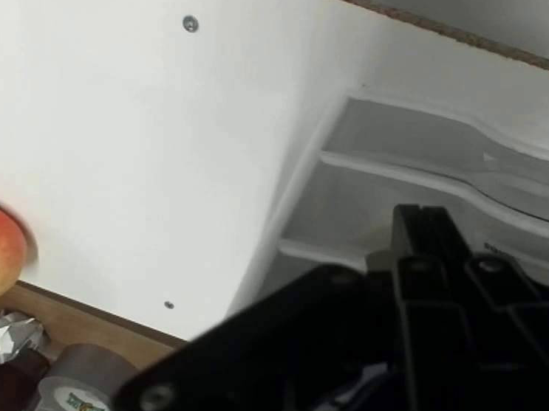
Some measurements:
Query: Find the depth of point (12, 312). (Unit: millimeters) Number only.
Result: 624
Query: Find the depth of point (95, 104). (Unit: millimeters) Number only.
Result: 308
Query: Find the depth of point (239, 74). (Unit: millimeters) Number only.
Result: 267
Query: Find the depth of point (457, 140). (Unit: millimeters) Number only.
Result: 234
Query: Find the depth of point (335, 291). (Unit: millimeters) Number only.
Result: 115
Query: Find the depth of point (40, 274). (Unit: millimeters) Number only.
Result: 434
